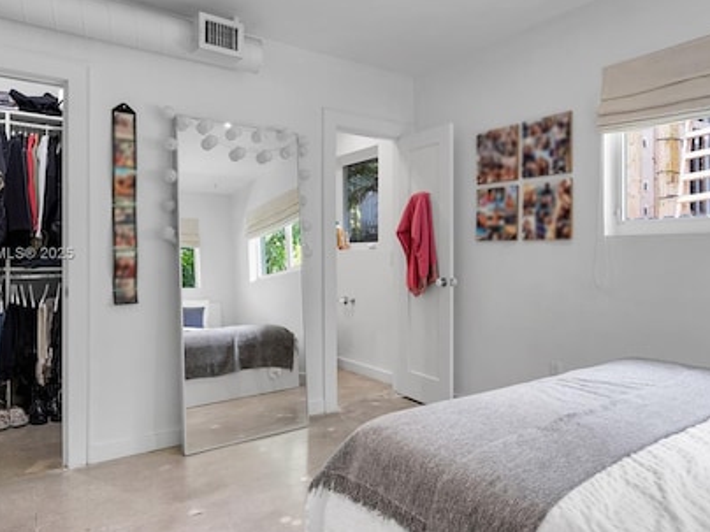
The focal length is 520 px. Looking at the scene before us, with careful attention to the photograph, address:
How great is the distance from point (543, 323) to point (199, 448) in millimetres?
2162

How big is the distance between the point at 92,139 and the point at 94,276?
29.5 inches

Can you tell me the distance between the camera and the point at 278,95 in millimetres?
3564

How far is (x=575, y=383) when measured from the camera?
176 cm

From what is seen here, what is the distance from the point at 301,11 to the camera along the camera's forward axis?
309cm

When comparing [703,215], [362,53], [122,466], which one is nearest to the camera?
[703,215]

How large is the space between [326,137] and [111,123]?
1330mm

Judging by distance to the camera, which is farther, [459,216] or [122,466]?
[459,216]

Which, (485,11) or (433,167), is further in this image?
(433,167)

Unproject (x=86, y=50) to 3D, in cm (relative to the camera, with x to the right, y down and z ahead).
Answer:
(-144, -118, 298)

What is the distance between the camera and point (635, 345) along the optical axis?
2.62m

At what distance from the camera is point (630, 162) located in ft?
9.07

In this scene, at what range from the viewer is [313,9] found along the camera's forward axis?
121 inches

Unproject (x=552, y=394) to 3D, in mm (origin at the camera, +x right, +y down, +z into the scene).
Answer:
(642, 414, 1633)

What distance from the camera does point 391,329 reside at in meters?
4.59

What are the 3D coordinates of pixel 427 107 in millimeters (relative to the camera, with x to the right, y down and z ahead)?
(583, -1242, 4019)

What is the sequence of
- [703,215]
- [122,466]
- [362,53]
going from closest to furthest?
[703,215]
[122,466]
[362,53]

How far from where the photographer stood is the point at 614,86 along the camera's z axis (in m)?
2.67

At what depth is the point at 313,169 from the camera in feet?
12.0

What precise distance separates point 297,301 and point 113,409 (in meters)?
1.23

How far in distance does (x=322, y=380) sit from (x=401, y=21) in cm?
244

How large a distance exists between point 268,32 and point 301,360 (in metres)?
2.16
